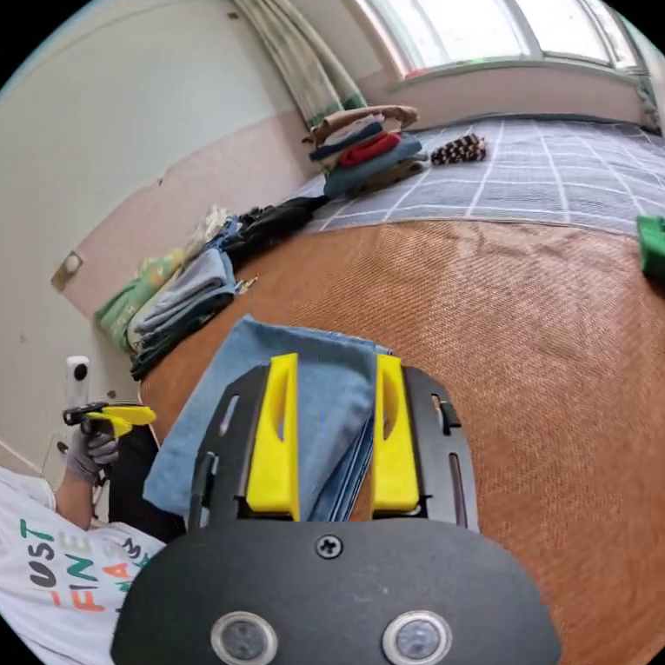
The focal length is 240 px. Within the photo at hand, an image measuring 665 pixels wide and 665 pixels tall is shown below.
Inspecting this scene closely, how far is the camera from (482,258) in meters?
0.472

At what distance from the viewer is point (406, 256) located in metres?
0.596

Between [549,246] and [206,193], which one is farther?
[206,193]

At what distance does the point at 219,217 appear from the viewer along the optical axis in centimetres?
126.1

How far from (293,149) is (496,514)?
10.532ft

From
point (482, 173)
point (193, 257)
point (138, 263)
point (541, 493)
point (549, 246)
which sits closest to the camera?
point (541, 493)

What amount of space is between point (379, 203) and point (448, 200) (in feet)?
0.953

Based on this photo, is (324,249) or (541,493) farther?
(324,249)

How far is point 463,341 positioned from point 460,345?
0.41 inches

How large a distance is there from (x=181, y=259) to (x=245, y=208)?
97.9 centimetres

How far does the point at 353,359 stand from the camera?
15.45 inches

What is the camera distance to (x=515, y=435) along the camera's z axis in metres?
0.238

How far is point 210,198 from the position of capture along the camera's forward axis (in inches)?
74.16

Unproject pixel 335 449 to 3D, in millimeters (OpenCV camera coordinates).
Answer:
(3, 159, 311)

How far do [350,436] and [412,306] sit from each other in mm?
283

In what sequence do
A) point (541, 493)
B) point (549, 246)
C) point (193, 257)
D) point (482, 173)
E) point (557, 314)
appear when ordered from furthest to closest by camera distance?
1. point (193, 257)
2. point (482, 173)
3. point (549, 246)
4. point (557, 314)
5. point (541, 493)

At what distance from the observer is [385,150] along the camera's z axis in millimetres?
953

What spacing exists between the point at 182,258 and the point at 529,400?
169.1cm

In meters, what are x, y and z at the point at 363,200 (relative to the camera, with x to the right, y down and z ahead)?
(0.132, -0.597, 1.025)

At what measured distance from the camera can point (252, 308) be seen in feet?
2.646

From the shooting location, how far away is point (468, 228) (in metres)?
0.567

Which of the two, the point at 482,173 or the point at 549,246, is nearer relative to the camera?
the point at 549,246

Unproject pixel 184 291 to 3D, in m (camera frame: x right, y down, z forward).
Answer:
(-0.624, -0.186, 0.940)
